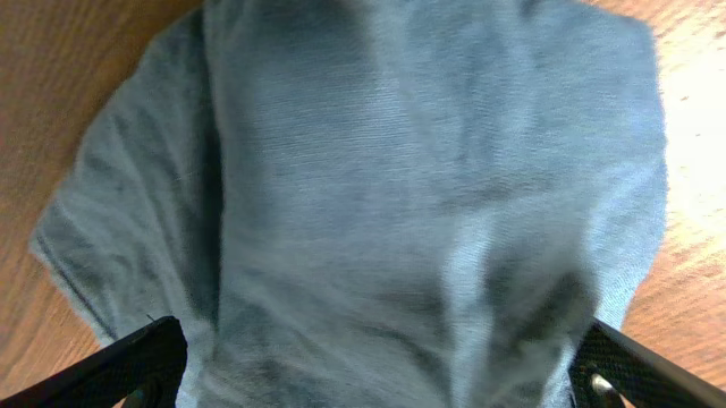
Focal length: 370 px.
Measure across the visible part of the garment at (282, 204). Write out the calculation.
True size ≈ 19.6 cm
Opposite edges: (50, 204), (664, 204)
Size in the image = 664 − 50 = 614 px
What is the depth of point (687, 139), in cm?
9.0
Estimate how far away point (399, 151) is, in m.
0.10
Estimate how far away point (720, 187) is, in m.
0.09
